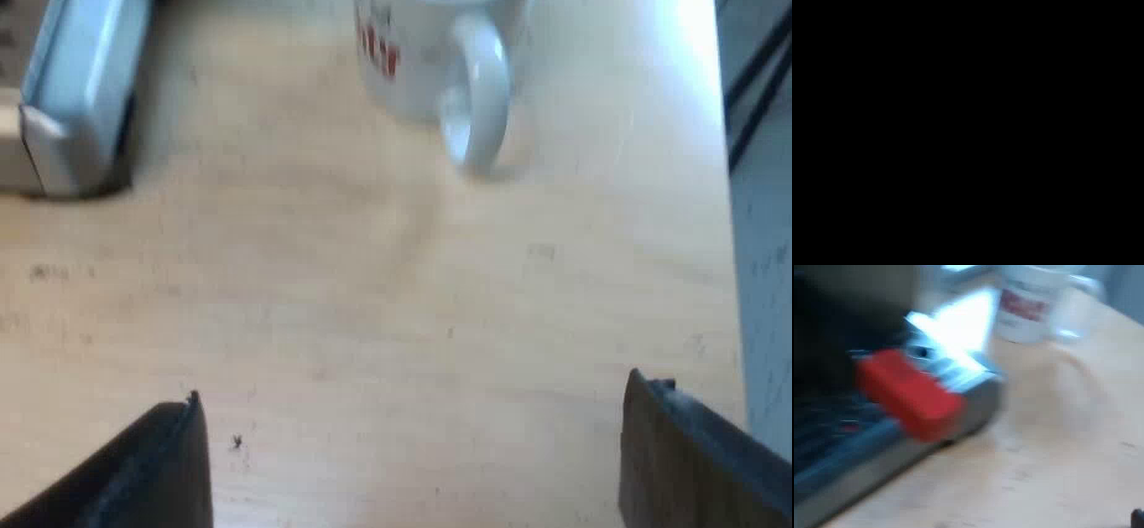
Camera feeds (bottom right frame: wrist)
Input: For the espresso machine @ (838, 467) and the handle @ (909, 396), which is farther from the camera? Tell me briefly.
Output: The espresso machine.
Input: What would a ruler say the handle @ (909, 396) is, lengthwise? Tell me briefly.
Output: Estimated 2.0 inches.
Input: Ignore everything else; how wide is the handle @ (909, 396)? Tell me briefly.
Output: Just about 1.0 inches.
